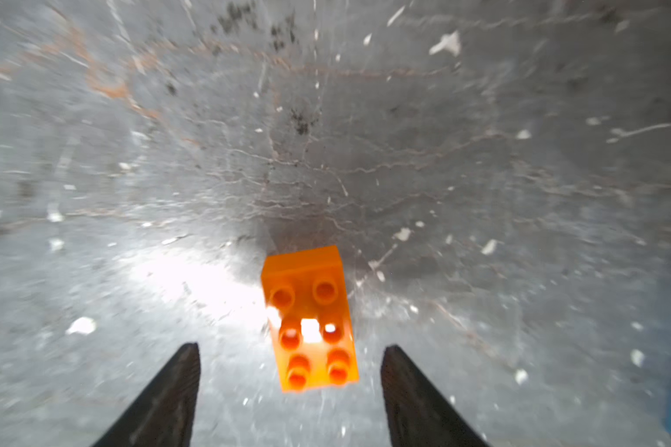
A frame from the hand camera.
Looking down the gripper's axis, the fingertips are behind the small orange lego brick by 2.0 cm.
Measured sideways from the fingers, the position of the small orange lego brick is 0.4 cm to the right.
